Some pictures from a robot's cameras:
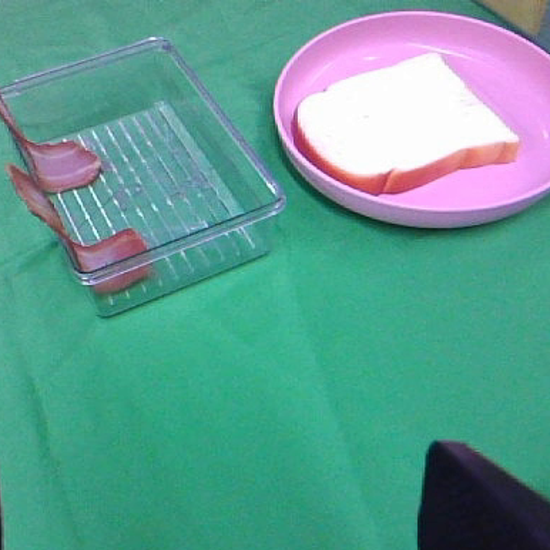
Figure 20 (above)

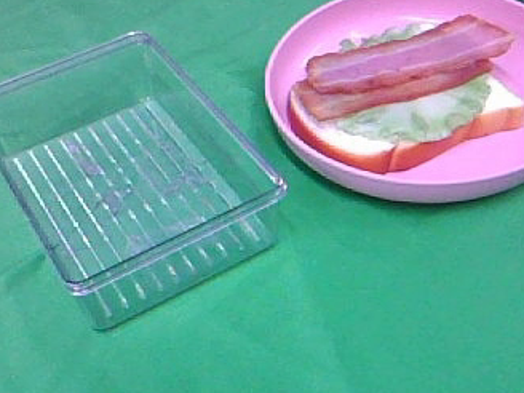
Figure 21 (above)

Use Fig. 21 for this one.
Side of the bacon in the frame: right.
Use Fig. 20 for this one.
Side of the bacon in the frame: left.
